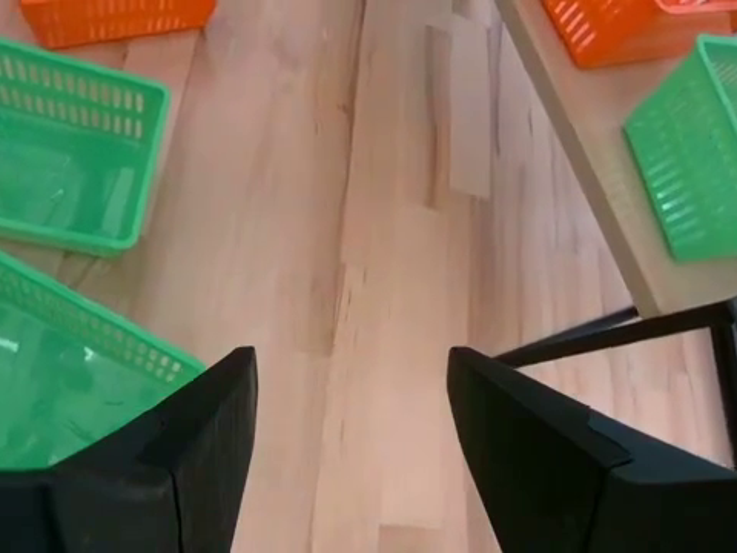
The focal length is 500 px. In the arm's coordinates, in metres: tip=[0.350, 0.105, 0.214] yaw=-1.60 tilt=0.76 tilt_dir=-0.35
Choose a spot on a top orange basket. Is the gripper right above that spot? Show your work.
Top orange basket: at (618, 31)
Spot straight below the gripper: (228, 427)
Offset right in the image ≈ 0.171 m
Offset up in the image ≈ 0.198 m
Image right, in the arm's axes = (cos(yaw), sin(yaw)) = (cos(-1.60), sin(-1.60)) = (-0.029, -1.000)
Image up, in the arm's axes = (-sin(yaw), cos(yaw)) = (1.000, -0.029)
Move = offset right * image right + offset up * image up = 0.171 * (-0.029, -1.000) + 0.198 * (1.000, -0.029) = (0.193, -0.177) m
Target = tip + move = (0.350, 0.105) + (0.193, -0.177) = (0.543, -0.072) m
Length of the move = sqrt(0.193^2 + (-0.177)^2) = 0.262 m
Lined up (within 0.02 m)? 0.262 >= 0.02, so no
